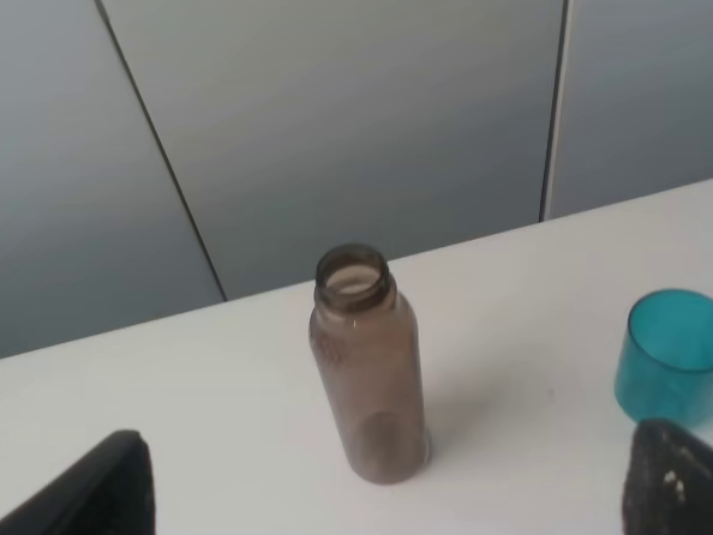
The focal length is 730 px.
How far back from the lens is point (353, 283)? 38.9 centimetres
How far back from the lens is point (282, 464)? 54.6 centimetres
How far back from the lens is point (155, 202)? 76.8 centimetres
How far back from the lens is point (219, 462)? 55.2 centimetres
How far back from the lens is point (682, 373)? 46.9 centimetres
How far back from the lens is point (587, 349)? 58.9 centimetres
